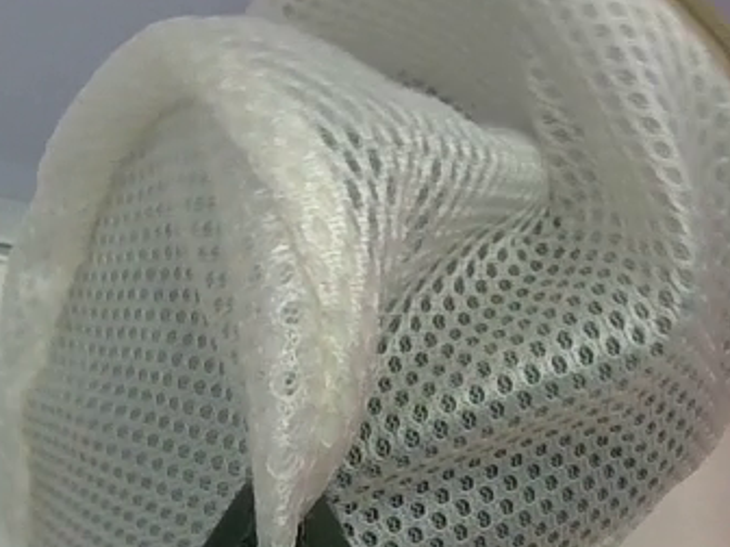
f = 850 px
the spot at (38, 226) depth: 18.5 cm
farther from lens, the spot at (663, 118) or the spot at (668, 543): The spot at (668, 543)
the spot at (457, 257) distance to camera: 15.7 cm
straight-line distance the spot at (172, 517) to the spot at (313, 433): 4.7 cm
depth difference (the spot at (550, 443) farther than the spot at (313, 433)): 4.0 cm
